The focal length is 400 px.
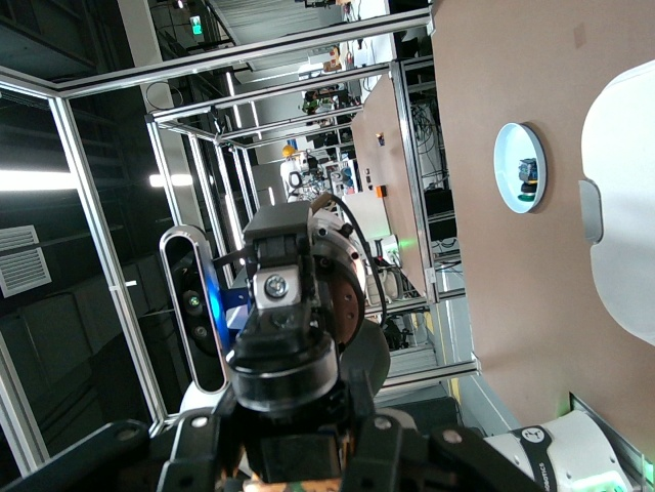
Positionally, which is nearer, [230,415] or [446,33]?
[230,415]

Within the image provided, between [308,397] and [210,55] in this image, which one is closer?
[308,397]

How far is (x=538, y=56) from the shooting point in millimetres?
682

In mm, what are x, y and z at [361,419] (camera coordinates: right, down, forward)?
(10, 52, 120)

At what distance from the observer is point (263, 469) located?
13.8cm

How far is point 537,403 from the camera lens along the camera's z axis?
95.3cm

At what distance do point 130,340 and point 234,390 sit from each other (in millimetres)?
1394

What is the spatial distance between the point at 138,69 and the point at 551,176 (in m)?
1.179

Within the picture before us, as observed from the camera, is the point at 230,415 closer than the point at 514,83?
Yes

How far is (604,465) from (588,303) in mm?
271

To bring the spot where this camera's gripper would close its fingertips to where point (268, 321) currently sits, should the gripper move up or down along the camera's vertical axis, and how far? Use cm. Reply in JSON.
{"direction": "up", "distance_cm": 3.0}

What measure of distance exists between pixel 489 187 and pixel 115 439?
1.026 metres

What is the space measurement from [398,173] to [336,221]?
1.910 m

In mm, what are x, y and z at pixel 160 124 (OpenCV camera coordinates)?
(-854, -618, 1978)

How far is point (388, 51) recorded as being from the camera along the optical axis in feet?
6.248

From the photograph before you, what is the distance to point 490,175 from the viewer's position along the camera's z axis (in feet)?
3.212

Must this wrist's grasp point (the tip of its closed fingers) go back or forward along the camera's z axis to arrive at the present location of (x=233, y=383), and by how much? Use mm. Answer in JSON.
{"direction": "back", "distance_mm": 21}

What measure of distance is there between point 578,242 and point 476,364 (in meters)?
0.827

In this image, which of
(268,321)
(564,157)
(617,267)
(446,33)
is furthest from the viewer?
(446,33)

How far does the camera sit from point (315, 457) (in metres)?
0.137

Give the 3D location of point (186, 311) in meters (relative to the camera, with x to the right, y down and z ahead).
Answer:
(-0.099, 0.044, 0.273)

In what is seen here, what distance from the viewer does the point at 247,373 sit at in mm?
136

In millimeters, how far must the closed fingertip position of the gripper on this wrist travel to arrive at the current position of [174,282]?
146

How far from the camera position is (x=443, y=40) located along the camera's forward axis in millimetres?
1111

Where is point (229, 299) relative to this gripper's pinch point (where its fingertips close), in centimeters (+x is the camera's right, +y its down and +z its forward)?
(-6.0, -2.3, 11.8)

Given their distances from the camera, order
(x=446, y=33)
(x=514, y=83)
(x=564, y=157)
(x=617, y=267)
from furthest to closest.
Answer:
(x=446, y=33) → (x=514, y=83) → (x=564, y=157) → (x=617, y=267)

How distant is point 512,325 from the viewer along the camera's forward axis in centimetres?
102.6
